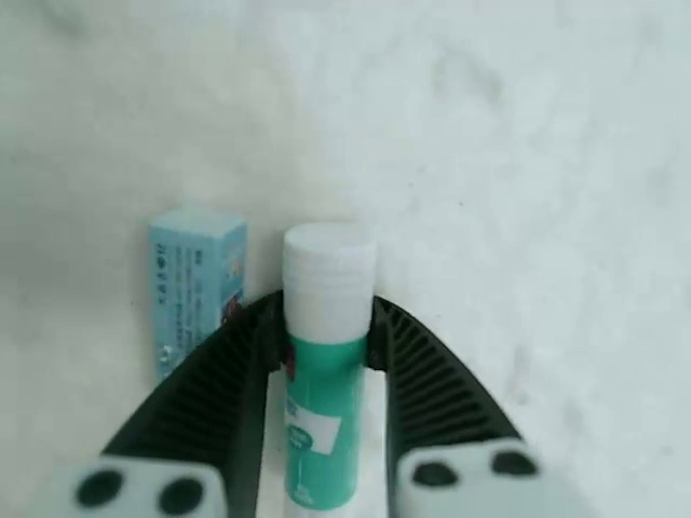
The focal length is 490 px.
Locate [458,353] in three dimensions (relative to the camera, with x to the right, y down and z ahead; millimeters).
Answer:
(30, 28, 144)

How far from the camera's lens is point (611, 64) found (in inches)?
4.75

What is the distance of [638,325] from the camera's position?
14.0cm

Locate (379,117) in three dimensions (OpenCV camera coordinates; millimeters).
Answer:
(6, -36, 124)

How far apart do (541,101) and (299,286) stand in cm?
7.6

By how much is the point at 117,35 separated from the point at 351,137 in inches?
2.44

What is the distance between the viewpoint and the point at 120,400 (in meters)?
0.15

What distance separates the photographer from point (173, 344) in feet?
0.41

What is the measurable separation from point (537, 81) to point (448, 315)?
6.6cm

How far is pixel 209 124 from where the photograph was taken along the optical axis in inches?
4.90

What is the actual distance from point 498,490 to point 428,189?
78 mm

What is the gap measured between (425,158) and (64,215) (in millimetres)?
98

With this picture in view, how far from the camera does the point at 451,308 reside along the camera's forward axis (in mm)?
139

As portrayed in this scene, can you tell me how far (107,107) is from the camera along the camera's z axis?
0.12 metres

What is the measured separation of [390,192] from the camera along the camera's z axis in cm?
13.0

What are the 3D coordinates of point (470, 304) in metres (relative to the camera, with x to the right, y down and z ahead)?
(0.032, 0.013, 0.139)

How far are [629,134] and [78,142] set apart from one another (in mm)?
142

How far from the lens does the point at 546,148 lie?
0.13m
